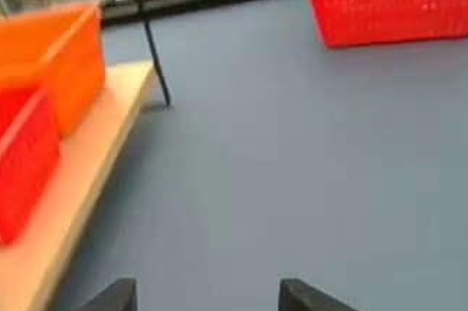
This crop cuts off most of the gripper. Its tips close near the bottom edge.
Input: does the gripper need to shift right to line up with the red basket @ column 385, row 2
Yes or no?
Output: yes
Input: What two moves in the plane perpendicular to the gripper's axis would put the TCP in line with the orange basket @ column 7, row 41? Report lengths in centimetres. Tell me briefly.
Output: You'd move 15.2 centimetres left and 6.8 centimetres up.
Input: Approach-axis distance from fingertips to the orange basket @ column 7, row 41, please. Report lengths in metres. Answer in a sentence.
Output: To be level with the orange basket @ column 7, row 41, the gripper must still advance 0.344 metres.
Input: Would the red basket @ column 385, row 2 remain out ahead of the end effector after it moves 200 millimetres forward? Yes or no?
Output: yes
